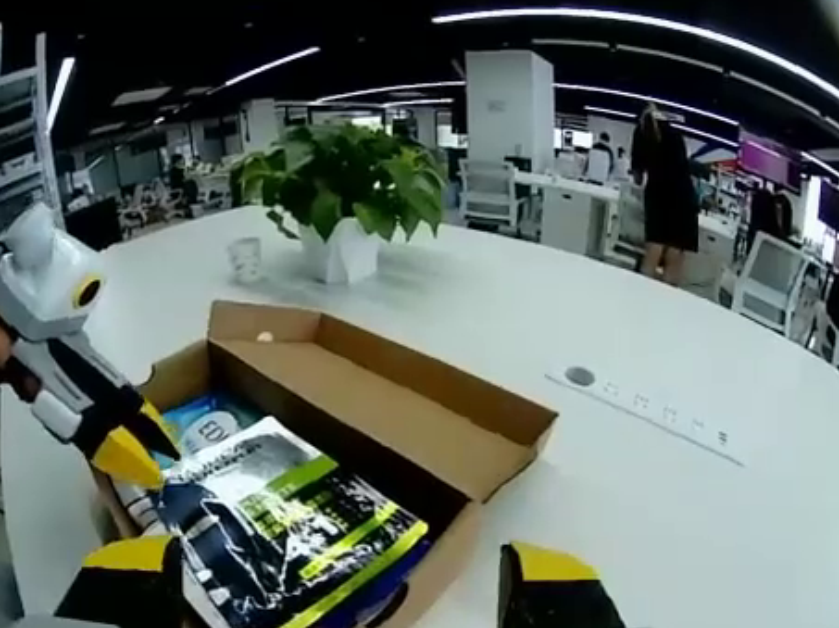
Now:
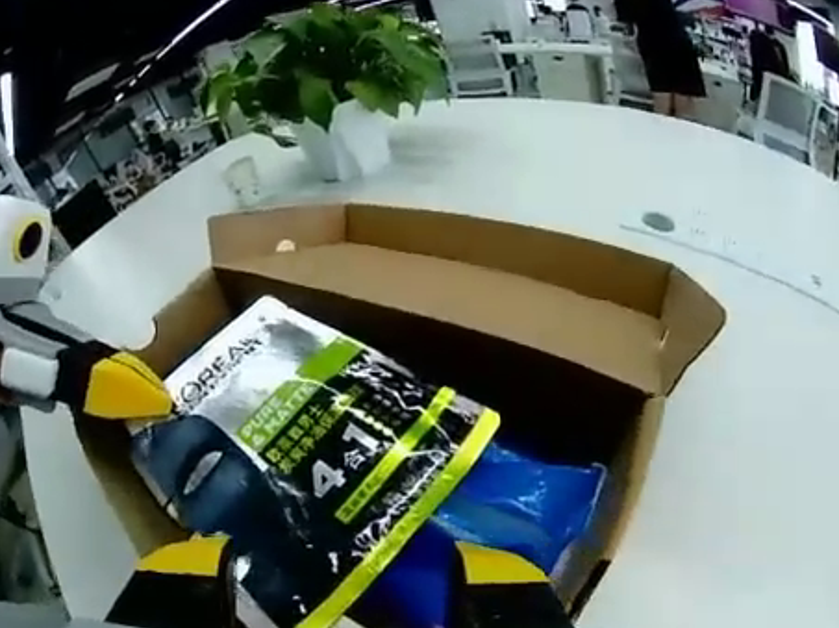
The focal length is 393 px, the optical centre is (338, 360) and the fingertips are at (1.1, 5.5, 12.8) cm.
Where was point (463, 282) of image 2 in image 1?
[390, 400]
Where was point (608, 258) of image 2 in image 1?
[506, 403]
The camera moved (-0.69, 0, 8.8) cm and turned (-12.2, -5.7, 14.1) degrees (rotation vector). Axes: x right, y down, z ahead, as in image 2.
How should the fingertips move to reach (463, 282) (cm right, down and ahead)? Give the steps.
Match in image 1: (390, 400)
Lens distortion: too large to triangulate
Depth ~ 25.0 cm
Right of the camera ~ 8.4 cm
Down from the camera ~ -5.2 cm
From the fingertips = (right, down, depth) - fingertips = (8.4, -5.2, 25.0) - (1.1, 5.5, 12.8) = (7.3, -10.7, 12.2) cm
Is that point where the fingertips would close? no
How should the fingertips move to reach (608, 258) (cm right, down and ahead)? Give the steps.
Match in image 1: (506, 403)
Lens distortion: too large to triangulate
Depth ~ 21.8 cm
Right of the camera ~ 18.7 cm
Down from the camera ~ -7.0 cm
From the fingertips = (right, down, depth) - fingertips = (18.7, -7.0, 21.8) - (1.1, 5.5, 12.8) = (17.6, -12.5, 9.0) cm
Is that point where the fingertips would close? no
